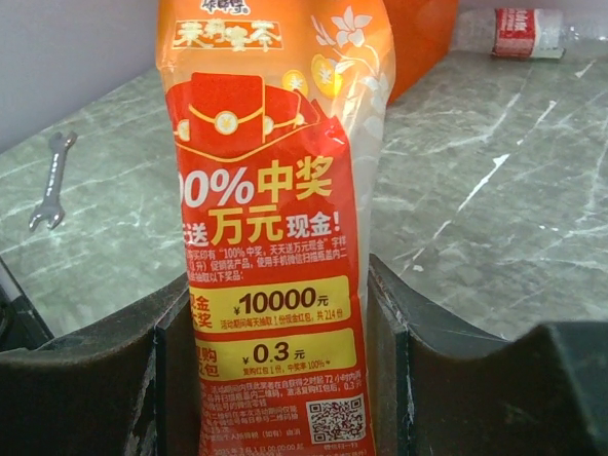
Edge to edge, how wide is the red label at (517, 20)? -> 4.7 cm.
How far off is the red label at (517, 20) from whoever took this picture? -> 55.1 cm.
